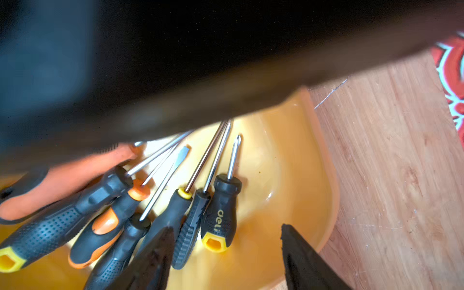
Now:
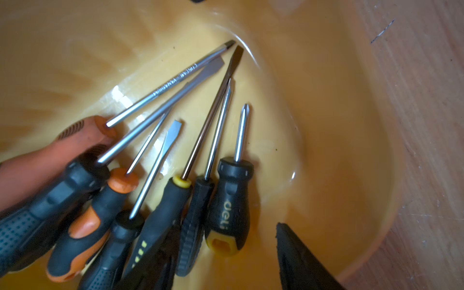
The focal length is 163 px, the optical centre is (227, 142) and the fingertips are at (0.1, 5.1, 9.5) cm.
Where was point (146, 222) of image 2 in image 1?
[153, 224]
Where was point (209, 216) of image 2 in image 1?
[205, 221]
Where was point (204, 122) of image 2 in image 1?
[207, 148]
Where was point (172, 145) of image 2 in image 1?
[180, 165]
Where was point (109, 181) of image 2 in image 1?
[130, 190]
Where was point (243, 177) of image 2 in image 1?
[233, 191]
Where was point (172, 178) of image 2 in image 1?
[177, 191]
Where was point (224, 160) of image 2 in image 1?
[219, 177]
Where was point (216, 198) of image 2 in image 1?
[212, 207]
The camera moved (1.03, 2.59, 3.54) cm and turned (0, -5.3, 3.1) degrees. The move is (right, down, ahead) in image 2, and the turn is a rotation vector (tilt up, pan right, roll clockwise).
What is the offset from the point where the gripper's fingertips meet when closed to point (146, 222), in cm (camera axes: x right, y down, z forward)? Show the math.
Same point in image 1: (153, 224)
Lens distortion: small
With the camera's turn undone = (153, 224) rotated by (0, 5.3, -3.1) degrees = (175, 224)
Shift in x = 175 − 146 = 29 px
Pixels from centre = 175 − 227 = -52 px
Depth = (focal length × move right − pixels from centre × move ahead) ÷ shift = (163 × 1.03 − (-52) × 3.54) ÷ 29 = (167.89 − (-184.08)) ÷ 29 = 351.97 ÷ 29 = 12.1 cm
Right of the camera ≈ -6.0 cm
Down from the camera ≈ 5.6 cm
From the fingertips = (right, down, depth) − fingertips = (-6.0, 5.6, 12.1) − (0.1, 5.1, 9.5) = (-6.1, 0.5, 2.6) cm
Between the fingers? no
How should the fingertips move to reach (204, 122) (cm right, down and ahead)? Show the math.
Same point in image 1: (207, 148)
Lens distortion: small
With the camera's turn undone = (207, 148) rotated by (0, 5.3, -3.1) degrees = (223, 149)
Shift in y = 149 − 122 = 27 px
Pixels from centre = 149 − 142 = 7 px
Depth = (focal length × move down − pixels from centre × move ahead) ÷ shift = (163 × 2.59 − 7 × 3.54) ÷ 27 = (422.17 − 24.78) ÷ 27 = 397.39 ÷ 27 = 14.7 cm
Right of the camera ≈ -2.1 cm
Down from the camera ≈ -1.6 cm
From the fingertips = (right, down, depth) − fingertips = (-2.1, -1.6, 14.7) − (0.1, 5.1, 9.5) = (-2.2, -6.7, 5.2) cm
Between the fingers? no
